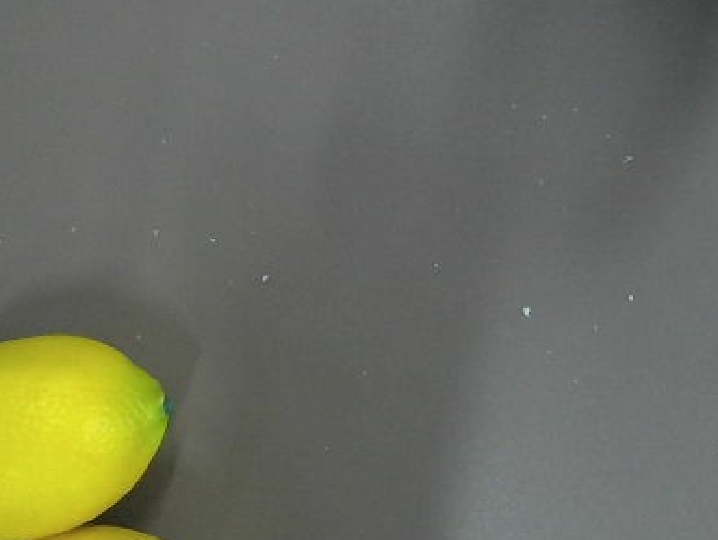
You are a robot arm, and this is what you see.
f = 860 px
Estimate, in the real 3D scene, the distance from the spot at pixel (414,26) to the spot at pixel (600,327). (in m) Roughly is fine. 0.13
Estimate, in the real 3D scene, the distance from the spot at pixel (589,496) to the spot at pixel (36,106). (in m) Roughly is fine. 0.26
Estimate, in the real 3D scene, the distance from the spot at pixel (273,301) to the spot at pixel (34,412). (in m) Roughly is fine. 0.09
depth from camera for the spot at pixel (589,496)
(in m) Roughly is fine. 0.31
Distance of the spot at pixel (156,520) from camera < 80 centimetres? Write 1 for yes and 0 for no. 1
